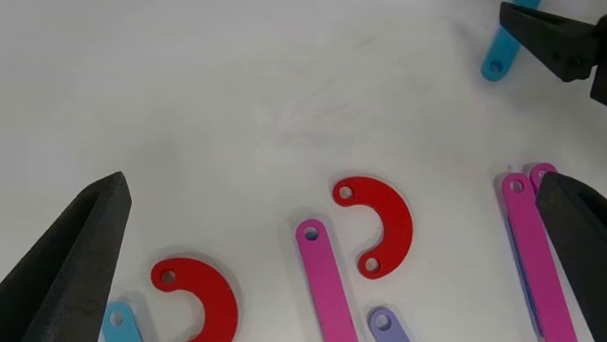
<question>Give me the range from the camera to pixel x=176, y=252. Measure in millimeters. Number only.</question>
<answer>333</answer>
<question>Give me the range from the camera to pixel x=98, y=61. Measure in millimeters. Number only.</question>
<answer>366</answer>
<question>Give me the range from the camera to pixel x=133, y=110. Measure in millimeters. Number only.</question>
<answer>358</answer>
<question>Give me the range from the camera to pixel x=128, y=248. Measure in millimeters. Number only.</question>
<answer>331</answer>
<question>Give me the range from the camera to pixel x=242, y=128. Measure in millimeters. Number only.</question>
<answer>359</answer>
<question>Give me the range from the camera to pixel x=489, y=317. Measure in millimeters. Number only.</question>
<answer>338</answer>
